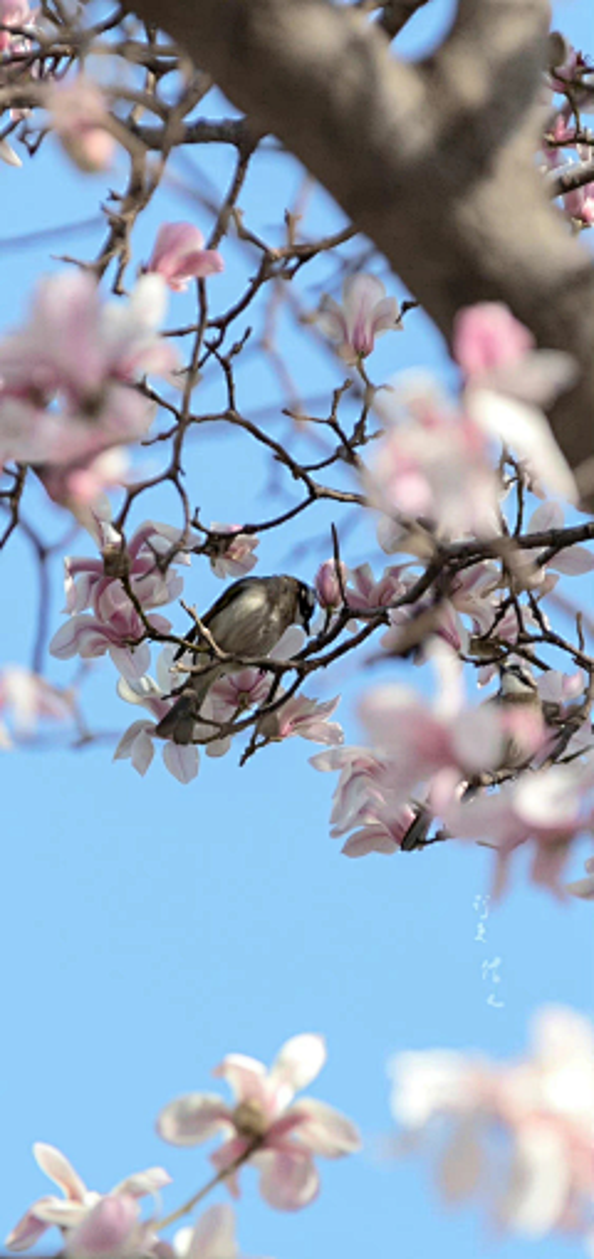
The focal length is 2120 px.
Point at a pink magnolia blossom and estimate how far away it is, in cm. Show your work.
Position in the image: (266, 1124)
Edge pixels: (167, 1106), (357, 1139)
Size in pixels = √((357 − 167)² + (1139 − 1106)²) = 193 px
Actual size ≈ 11.5 cm
Depth = focal length × actual size ÷ size in pixels = 2120 × 11.5 ÷ 193 = 126.3 cm
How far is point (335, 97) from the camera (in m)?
1.334
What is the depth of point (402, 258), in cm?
133.7
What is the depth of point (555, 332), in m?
1.325
